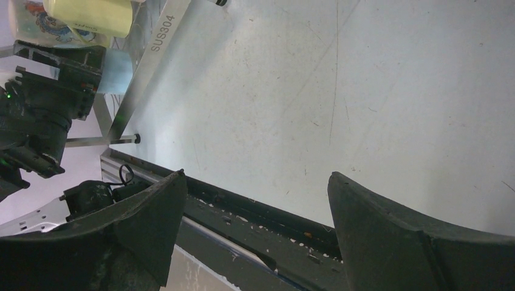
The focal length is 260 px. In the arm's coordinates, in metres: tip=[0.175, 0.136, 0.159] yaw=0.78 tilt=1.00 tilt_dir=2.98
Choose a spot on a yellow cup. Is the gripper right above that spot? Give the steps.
Yellow cup: pixel (101, 16)
Spot straight below the gripper: (361, 146)
Gap right in the image ≈ -0.397 m
Gap up in the image ≈ 0.187 m
Image right, in the arm's axes = (cos(yaw), sin(yaw)) = (cos(0.78), sin(0.78)) = (0.711, 0.703)
Image up, in the arm's axes = (-sin(yaw), cos(yaw)) = (-0.703, 0.711)
Move = gap right × image right + gap up × image up = -0.397 × (0.711, 0.703) + 0.187 × (-0.703, 0.711) = (-0.414, -0.146) m
New position = tip + move = (0.175, 0.136) + (-0.414, -0.146) = (-0.239, -0.010) m
Distance to move = √((-0.414)² + (-0.146)²) = 0.439 m
Lined up (within 0.02 m)? 0.439 ≥ 0.02, so no
